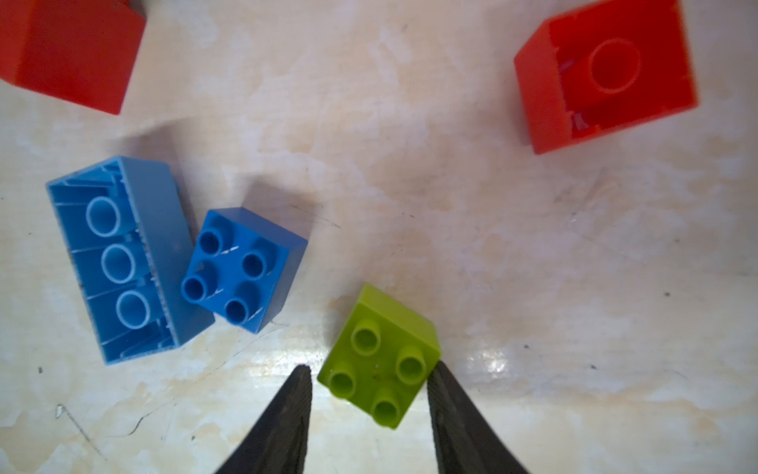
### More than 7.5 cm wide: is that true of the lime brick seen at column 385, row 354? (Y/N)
N

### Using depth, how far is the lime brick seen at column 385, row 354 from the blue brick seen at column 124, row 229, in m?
~0.103 m

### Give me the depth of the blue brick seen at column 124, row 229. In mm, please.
It's 98 mm away.

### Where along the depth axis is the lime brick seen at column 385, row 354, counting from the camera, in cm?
8.9 cm.

